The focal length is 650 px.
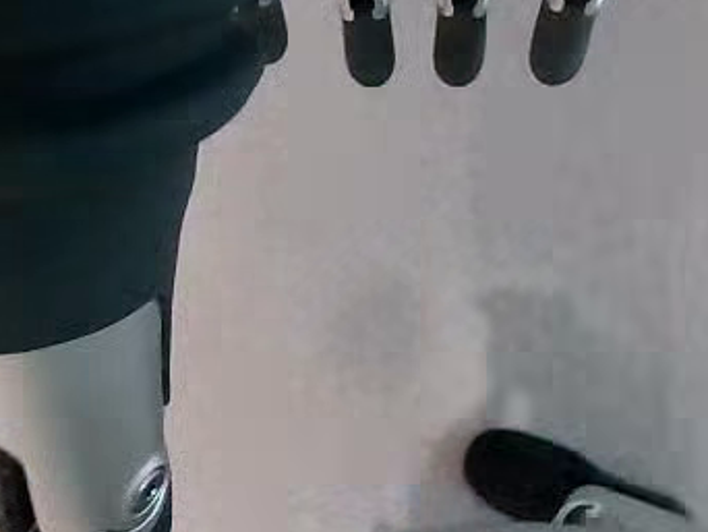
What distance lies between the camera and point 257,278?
2.294 ft

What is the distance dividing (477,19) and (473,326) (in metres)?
0.482

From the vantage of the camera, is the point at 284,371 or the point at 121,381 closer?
the point at 121,381

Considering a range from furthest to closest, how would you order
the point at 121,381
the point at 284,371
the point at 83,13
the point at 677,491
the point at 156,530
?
the point at 284,371, the point at 677,491, the point at 156,530, the point at 121,381, the point at 83,13

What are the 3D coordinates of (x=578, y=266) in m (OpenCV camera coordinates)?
(0.216, 0.000, 0.616)

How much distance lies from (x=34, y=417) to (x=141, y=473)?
23 millimetres

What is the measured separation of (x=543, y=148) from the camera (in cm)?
63.8

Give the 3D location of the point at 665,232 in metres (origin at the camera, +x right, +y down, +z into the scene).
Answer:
(0.293, -0.031, 0.598)

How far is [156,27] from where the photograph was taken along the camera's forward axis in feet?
0.211

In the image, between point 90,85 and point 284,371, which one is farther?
point 284,371

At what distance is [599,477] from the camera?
59.1 centimetres

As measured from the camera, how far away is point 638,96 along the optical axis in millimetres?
618

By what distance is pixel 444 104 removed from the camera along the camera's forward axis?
0.670 metres

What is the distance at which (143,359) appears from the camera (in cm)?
9.5

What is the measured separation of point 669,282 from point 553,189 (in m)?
0.137

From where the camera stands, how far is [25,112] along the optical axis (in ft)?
0.208

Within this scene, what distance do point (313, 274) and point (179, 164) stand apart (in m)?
0.607

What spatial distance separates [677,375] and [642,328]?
0.050 m

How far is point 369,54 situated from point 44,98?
0.438 ft

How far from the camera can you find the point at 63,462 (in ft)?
0.321

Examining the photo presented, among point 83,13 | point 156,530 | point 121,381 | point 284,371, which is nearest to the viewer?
point 83,13

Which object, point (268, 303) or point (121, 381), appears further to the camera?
point (268, 303)

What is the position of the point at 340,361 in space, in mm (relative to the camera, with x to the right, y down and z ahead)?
(-12, 95, 665)
